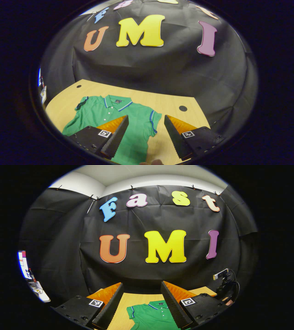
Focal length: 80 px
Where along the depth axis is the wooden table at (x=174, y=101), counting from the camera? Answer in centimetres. 44.6 cm.
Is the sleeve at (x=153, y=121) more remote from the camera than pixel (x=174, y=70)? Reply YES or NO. NO.
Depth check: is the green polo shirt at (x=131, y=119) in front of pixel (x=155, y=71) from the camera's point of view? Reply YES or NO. YES.
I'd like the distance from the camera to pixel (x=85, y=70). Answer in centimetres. 59.5 cm.
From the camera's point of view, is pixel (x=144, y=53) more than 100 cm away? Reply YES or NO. NO.
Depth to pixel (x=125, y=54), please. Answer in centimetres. 45.5 cm.
